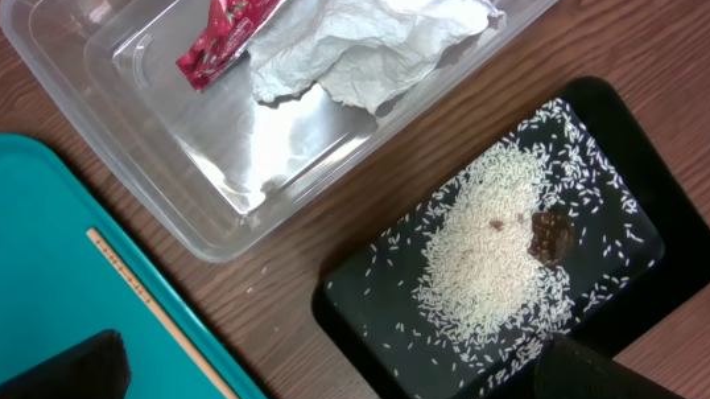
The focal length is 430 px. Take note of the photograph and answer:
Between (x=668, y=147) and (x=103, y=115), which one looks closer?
(x=103, y=115)

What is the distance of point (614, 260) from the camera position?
36.7 cm

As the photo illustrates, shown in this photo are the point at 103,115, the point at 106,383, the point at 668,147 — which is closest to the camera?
the point at 106,383

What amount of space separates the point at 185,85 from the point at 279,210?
0.391 ft

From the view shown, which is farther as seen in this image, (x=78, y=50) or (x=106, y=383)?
(x=78, y=50)

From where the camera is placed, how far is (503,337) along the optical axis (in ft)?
1.189

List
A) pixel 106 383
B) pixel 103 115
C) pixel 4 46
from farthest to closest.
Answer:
1. pixel 4 46
2. pixel 103 115
3. pixel 106 383

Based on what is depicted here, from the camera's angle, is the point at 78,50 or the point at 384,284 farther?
the point at 384,284

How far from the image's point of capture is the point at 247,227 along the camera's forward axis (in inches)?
13.01

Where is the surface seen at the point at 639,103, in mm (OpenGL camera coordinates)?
(232, 78, -361)

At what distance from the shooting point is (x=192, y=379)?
0.338m

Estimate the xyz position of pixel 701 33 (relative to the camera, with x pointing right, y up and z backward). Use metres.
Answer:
(0.281, 0.135, -0.361)

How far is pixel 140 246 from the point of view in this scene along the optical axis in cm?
32.8

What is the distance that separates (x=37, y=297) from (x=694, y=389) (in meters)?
0.557

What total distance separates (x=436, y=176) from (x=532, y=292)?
0.413 ft

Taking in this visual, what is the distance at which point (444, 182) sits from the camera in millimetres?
349

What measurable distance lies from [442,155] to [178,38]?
22.2cm

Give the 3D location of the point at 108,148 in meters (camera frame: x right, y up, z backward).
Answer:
(-0.133, 0.027, -0.222)

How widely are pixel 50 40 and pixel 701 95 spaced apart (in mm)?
478

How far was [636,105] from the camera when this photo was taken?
36.1cm

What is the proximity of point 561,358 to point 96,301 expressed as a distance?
1.131ft

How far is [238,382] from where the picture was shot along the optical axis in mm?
339

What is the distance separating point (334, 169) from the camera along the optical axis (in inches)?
12.55
